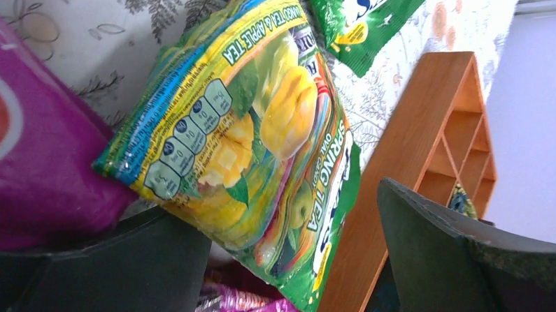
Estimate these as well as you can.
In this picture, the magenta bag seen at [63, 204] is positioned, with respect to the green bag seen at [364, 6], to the left.
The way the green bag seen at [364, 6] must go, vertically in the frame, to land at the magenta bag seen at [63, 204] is down.
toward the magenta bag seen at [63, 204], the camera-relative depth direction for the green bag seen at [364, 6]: closer
